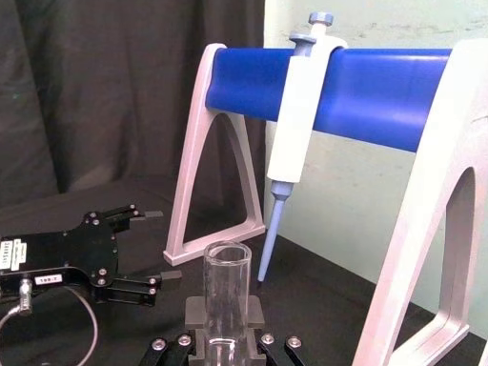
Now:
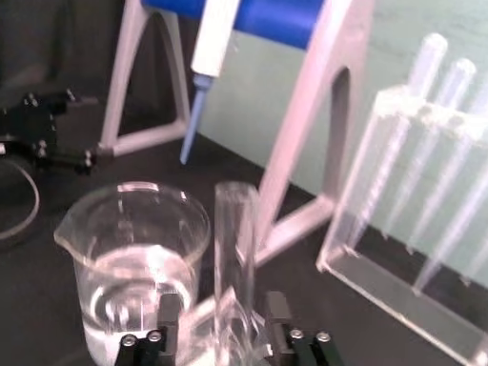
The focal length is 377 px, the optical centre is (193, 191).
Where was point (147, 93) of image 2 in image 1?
[212, 185]
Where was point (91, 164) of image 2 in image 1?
[155, 291]
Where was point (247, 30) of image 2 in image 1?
[331, 132]
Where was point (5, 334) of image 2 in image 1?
out of view
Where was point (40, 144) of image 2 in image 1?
[100, 273]
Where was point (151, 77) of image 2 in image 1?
[215, 169]
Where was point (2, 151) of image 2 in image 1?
[59, 279]
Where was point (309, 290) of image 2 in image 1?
out of view
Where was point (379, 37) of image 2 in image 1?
hidden
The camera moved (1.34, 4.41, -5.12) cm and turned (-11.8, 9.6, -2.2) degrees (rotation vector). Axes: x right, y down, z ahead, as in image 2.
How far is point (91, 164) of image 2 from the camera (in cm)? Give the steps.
In image 1: (155, 291)
Lens distortion: small
With the camera's turn undone = (155, 291) rotated by (11.8, -9.6, 2.2) degrees = (89, 210)
Shift in y = 210 − 164 = 46 px
Pixels from centre = 210 − 191 = 19 px
Depth = (focal length × move down − pixels from centre × move ahead) ÷ shift = (377 × 4.41 − 19 × (-5.12)) ÷ 46 = (1662.57 − (-97.28)) ÷ 46 = 1759.85 ÷ 46 = 38.3 cm
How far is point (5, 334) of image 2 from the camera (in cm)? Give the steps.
In image 1: out of view, so can't triangulate
Estimated depth ≈ 30.7 cm
